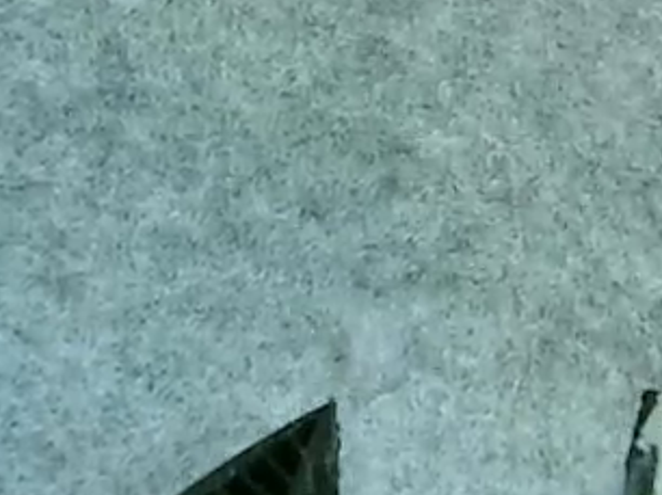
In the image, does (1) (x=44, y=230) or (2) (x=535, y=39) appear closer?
(1) (x=44, y=230)

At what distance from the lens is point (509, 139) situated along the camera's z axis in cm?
17.4

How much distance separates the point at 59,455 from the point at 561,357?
0.274 ft

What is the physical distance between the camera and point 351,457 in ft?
0.49

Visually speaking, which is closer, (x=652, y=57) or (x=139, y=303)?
(x=139, y=303)

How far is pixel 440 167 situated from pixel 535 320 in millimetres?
31

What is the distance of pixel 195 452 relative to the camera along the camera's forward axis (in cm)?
14.4

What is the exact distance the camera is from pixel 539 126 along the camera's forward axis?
0.582 ft

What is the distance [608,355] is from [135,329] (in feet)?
0.27

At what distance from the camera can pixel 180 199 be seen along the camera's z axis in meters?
0.15

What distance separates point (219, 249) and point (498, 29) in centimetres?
6.8

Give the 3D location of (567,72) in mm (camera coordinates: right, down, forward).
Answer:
(44, -33, 182)

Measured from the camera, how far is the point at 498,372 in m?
0.16

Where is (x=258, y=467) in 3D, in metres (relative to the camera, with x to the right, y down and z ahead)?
(-0.009, 0.026, 0.116)

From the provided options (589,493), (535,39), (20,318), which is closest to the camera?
(20,318)

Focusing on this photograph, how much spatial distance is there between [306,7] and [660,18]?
74mm

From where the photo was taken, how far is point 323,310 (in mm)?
155

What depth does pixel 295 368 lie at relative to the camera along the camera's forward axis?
151 millimetres

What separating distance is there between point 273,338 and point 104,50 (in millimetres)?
51

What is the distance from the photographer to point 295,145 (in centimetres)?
16.1

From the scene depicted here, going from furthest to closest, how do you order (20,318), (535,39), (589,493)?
(535,39), (589,493), (20,318)

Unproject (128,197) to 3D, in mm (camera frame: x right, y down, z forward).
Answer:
(-30, -7, 151)
